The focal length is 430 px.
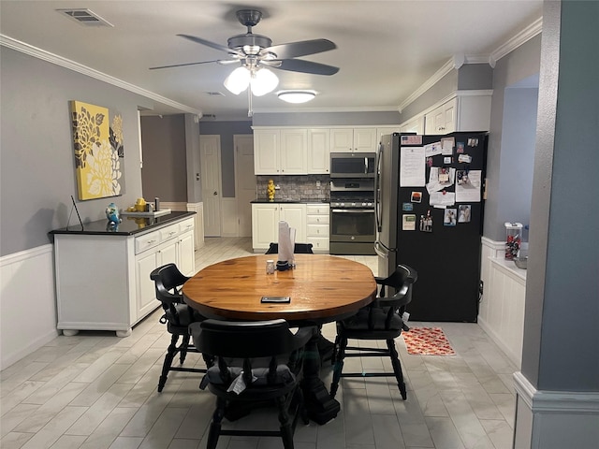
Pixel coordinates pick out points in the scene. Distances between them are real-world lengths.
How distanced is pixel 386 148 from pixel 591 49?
268 cm

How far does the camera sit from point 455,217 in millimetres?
3809

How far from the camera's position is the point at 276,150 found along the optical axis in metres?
7.12

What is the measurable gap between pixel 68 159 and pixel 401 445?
3511 mm

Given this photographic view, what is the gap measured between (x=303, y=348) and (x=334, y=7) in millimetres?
2013

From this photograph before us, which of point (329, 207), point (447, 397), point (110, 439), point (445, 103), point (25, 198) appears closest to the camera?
point (110, 439)

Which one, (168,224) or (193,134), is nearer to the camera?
(168,224)

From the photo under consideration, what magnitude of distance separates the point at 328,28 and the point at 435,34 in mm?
795

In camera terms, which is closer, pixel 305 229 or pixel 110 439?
pixel 110 439

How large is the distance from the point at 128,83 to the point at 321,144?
3.19 metres

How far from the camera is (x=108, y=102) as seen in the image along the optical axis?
4539 millimetres

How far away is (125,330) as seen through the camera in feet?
12.0

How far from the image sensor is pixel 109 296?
361 cm

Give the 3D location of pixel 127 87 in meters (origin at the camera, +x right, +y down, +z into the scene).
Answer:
(-1.96, -1.57, 4.90)

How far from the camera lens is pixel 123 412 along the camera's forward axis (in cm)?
253

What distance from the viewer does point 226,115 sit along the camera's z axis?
8.09m

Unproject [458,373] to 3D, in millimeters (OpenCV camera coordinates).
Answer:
(1107, 1041, 2994)

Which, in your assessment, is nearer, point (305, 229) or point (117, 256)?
point (117, 256)

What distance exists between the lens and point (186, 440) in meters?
2.26

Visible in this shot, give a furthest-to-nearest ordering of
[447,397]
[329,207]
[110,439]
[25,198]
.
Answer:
[329,207] > [25,198] > [447,397] > [110,439]

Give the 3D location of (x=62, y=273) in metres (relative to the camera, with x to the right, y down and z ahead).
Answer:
(-1.98, 0.41, 3.59)

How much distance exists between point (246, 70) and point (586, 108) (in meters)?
1.99

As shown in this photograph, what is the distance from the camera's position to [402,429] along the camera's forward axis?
2342mm
